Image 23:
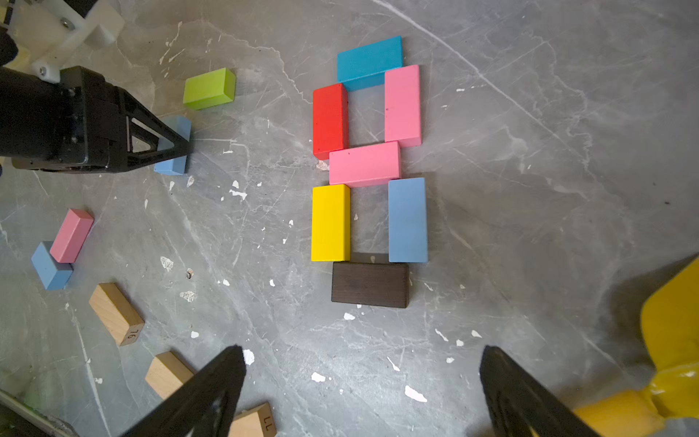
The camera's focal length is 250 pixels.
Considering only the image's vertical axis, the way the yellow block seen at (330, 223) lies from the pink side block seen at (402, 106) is down.
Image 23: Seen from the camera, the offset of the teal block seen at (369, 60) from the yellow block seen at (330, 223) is 0.033 m to the right, 0.133 m up and 0.012 m forward.
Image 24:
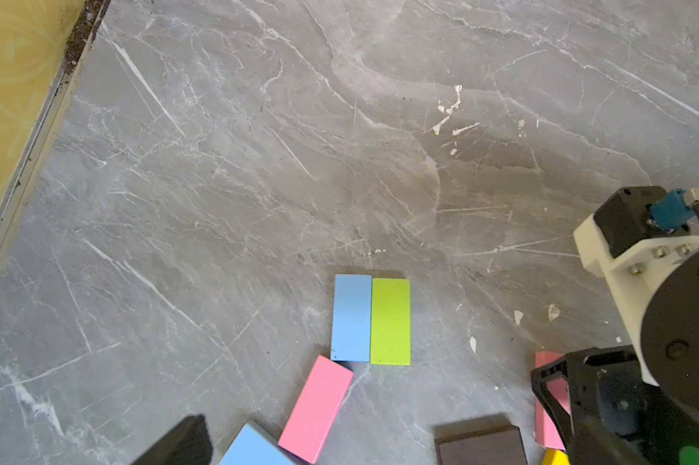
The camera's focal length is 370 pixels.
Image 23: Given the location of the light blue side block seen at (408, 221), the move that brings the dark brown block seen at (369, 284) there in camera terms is 0.029 m to the right, 0.045 m up and 0.002 m back.
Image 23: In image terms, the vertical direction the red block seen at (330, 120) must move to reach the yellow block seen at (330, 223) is down.
